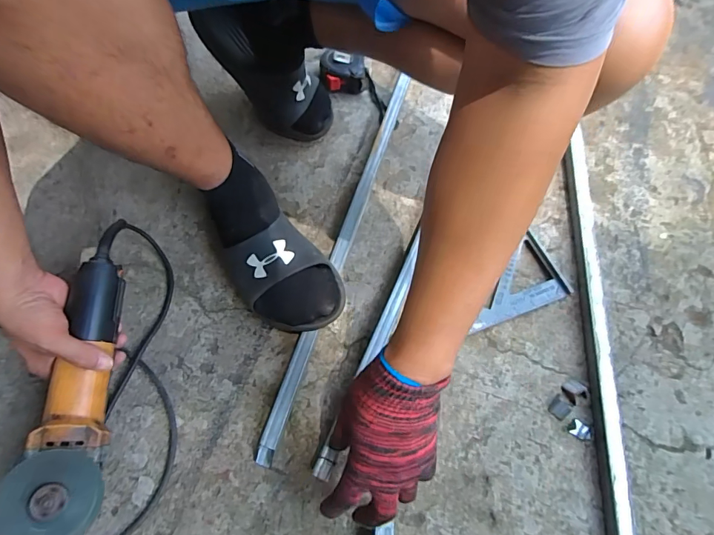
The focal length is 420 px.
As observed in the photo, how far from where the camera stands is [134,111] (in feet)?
0.942

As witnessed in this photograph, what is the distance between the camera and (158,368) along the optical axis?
500mm

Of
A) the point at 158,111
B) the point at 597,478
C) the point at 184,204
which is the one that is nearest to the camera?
the point at 158,111

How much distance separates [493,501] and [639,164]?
56.7 cm

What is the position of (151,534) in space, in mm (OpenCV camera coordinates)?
(-216, 280, 425)

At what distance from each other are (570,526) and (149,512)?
44.8 centimetres

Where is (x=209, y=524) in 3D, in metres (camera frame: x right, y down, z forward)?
(-0.158, 0.272, 0.433)

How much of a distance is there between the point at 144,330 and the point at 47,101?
34.5cm

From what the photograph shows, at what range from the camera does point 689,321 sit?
1.894ft

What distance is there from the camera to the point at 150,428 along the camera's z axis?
470 millimetres

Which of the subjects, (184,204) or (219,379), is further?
(184,204)

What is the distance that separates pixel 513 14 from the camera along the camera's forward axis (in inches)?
9.28

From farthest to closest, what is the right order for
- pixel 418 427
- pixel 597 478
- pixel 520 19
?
pixel 597 478, pixel 418 427, pixel 520 19

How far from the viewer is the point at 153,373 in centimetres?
49.6

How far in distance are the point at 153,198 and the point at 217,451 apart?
14.71 inches

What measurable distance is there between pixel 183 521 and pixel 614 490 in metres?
0.459

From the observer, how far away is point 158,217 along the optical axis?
592mm

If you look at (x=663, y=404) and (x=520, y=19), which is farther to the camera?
(x=663, y=404)

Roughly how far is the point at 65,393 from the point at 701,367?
29.11 inches

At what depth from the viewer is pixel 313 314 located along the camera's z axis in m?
0.501

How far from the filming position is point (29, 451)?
14.72 inches

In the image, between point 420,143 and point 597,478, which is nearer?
point 597,478

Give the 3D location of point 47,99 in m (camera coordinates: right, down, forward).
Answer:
(-0.184, -0.100, 0.237)
